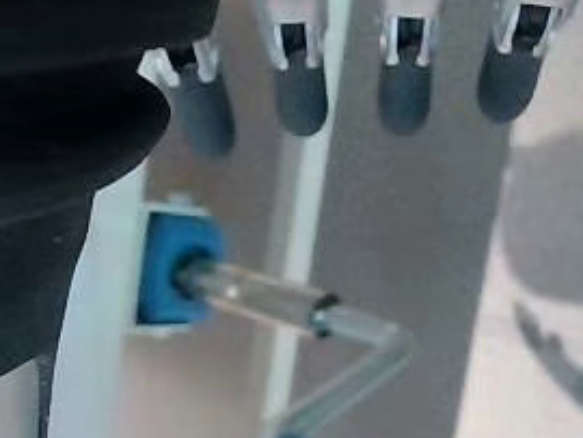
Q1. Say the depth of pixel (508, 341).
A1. about 52cm

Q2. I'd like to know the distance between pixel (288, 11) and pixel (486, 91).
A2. about 5cm

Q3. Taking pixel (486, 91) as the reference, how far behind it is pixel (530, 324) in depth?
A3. about 33cm

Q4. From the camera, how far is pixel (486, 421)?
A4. about 53cm

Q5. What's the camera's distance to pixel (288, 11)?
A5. about 17cm

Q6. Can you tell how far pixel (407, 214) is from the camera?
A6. about 58cm

